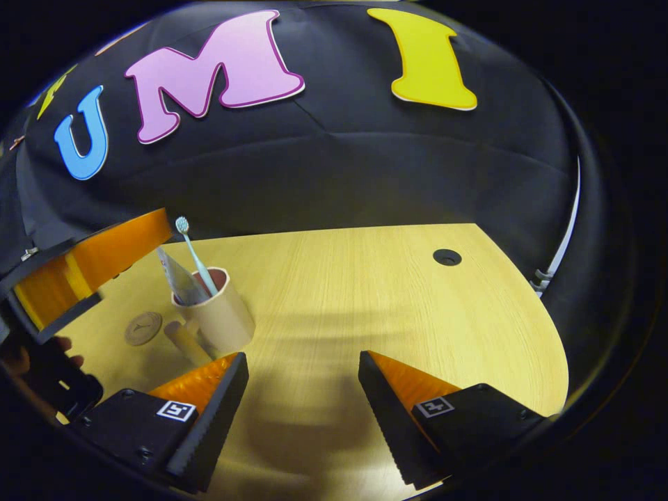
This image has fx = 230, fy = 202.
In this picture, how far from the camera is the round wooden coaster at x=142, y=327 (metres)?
Somewhere near 0.268 metres.

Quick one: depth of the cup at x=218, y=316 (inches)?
Maybe 8.2 inches.

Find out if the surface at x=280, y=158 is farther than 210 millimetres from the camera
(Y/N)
Y

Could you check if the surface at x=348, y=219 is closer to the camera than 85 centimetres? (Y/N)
Y

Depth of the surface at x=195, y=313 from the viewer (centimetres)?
I'd estimate 19.4 centimetres.

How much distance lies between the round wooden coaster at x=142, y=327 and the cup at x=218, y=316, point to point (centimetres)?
Around 23.6 centimetres, point to point.

